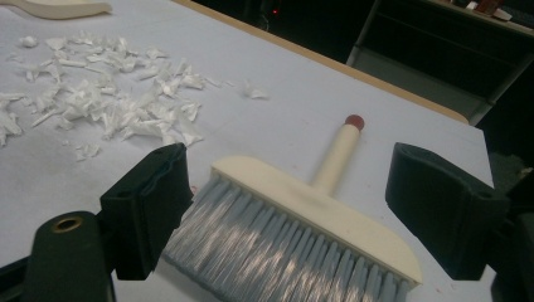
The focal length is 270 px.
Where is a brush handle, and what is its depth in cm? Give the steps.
Location: (330, 170)
Edges: (330, 148), (349, 158)
Size in pixels = sqrt((349 - 330)**2 + (158 - 148)**2) = 21 px
Physical size ~ 2.1 cm
Depth = focal length * physical size / size in pixels = 270 * 2.1 / 21 = 27.0 cm
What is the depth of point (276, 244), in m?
0.178
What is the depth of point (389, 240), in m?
0.189
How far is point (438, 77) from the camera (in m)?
1.501
